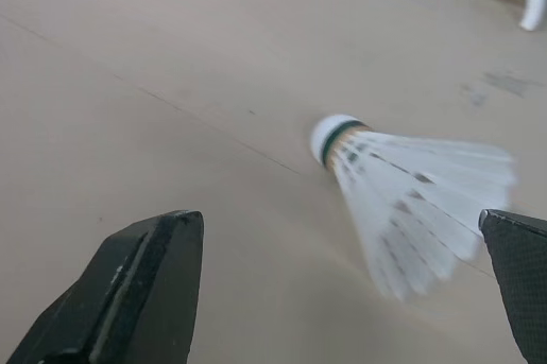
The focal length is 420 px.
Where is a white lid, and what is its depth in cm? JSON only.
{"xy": [327, 125], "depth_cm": 18.8}
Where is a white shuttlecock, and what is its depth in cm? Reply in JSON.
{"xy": [417, 193], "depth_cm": 14.9}
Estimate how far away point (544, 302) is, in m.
0.076
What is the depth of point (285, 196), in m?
0.174
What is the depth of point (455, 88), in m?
0.254
